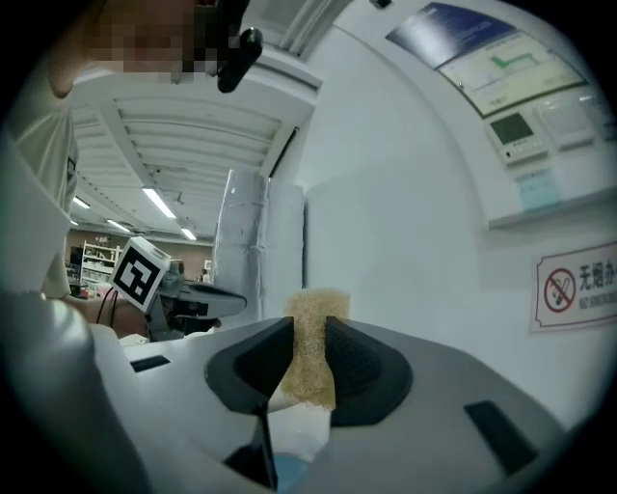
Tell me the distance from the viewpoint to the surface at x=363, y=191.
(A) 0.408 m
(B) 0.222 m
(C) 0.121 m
(A) 0.408 m
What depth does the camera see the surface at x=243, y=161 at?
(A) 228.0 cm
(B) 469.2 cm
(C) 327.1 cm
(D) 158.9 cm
(D) 158.9 cm
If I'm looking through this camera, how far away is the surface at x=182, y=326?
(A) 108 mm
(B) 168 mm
(B) 168 mm
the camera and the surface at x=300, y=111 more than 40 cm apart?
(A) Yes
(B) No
(A) Yes
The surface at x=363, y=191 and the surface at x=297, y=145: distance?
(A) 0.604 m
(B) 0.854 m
(B) 0.854 m
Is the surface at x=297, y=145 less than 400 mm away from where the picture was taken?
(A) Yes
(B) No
(B) No
